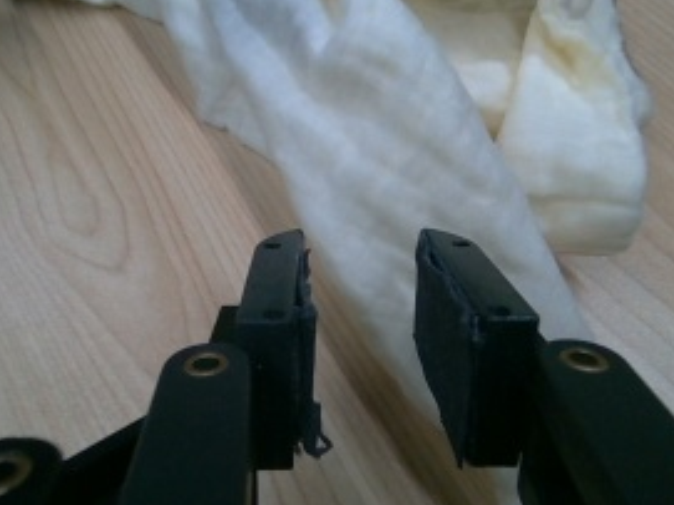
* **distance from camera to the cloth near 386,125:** 0.116 m
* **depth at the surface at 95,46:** 0.163 m
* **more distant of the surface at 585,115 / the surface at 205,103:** the surface at 205,103
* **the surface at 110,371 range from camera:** 0.125 m
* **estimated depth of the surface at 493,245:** 0.105 m
